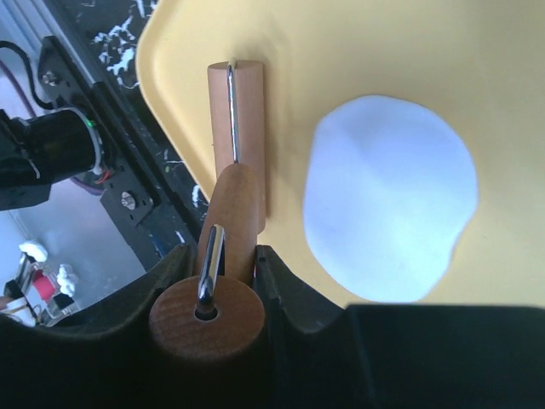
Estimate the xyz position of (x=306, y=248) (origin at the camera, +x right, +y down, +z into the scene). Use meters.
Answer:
(0.022, 0.029, 0.247)

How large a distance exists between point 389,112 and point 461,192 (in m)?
0.049

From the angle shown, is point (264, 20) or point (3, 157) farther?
point (3, 157)

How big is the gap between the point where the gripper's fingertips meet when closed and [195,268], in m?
0.034

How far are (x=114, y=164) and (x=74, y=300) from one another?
0.450 metres

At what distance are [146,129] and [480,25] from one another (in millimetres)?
247

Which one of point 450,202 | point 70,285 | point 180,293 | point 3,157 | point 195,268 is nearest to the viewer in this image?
point 180,293

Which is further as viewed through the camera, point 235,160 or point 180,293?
point 235,160

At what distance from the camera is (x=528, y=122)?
0.149 meters

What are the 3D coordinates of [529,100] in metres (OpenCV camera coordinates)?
(0.096, -0.039, 0.146)

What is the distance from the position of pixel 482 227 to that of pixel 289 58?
12.5cm

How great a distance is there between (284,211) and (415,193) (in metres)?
0.087

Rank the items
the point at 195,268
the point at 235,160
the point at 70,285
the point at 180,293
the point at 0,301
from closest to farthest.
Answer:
the point at 180,293, the point at 195,268, the point at 235,160, the point at 70,285, the point at 0,301

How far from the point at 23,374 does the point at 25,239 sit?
85.9 centimetres

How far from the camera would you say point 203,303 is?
0.276ft

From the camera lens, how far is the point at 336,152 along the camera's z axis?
0.199 metres

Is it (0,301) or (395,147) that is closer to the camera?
(395,147)

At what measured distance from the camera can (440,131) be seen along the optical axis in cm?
16.7

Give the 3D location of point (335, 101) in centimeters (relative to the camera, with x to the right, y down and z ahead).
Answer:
(3.2, -5.2, 19.2)

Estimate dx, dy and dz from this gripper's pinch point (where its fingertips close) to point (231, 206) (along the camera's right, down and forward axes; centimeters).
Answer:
(0.4, -1.8, 0.1)

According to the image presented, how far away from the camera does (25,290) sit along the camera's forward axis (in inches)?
31.40

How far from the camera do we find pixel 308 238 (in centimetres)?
23.7

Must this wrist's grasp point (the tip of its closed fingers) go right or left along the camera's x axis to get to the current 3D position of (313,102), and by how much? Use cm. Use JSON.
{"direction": "right", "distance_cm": 4.2}

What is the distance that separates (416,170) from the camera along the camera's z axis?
0.180m

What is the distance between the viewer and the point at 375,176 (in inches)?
7.55

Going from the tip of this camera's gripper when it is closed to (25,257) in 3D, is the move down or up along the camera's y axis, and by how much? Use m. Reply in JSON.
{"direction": "down", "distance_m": 0.088}

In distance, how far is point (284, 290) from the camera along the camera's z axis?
0.094 meters
